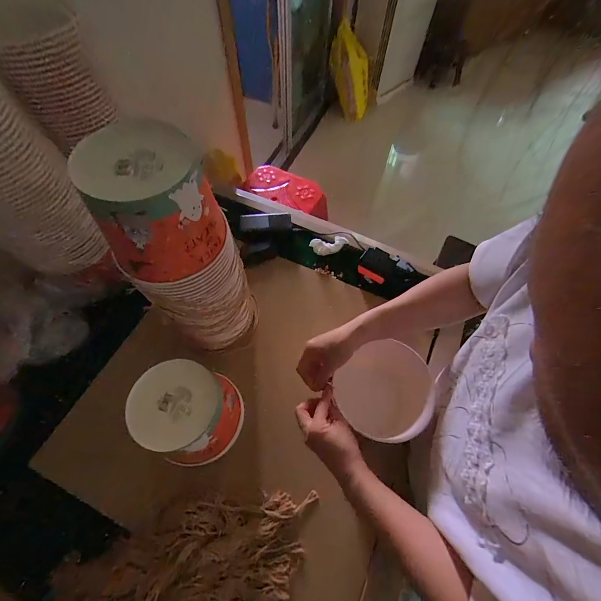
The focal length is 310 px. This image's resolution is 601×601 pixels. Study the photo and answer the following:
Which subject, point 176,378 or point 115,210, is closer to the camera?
point 115,210

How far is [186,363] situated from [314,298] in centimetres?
36.3

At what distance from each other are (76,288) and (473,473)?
71.3 centimetres

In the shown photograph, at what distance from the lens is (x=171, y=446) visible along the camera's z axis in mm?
420

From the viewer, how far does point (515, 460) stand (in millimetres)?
267

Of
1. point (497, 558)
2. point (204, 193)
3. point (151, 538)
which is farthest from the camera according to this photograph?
point (151, 538)

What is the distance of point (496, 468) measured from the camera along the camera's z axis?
280mm

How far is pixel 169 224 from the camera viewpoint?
343 millimetres

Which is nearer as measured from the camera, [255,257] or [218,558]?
[218,558]

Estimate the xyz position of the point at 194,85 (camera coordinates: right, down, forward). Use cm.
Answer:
(-32.8, -66.4, 95.0)

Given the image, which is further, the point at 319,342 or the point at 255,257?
the point at 255,257

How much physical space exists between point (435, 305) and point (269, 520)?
0.429 meters

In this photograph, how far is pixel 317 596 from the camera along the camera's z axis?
0.468m

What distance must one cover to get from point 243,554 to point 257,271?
0.534 m

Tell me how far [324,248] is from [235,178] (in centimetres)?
60.7

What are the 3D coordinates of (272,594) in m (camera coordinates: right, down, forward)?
(-0.042, 0.433, 0.454)

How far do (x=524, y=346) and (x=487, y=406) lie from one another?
2.76 inches

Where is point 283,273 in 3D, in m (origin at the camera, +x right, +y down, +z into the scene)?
(-0.040, -0.065, 0.748)

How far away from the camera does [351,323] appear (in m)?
0.464

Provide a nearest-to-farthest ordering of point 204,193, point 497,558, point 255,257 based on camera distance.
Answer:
point 497,558
point 204,193
point 255,257

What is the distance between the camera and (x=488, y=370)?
33.9 centimetres

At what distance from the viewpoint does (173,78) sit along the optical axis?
914mm

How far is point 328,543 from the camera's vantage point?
0.502 metres
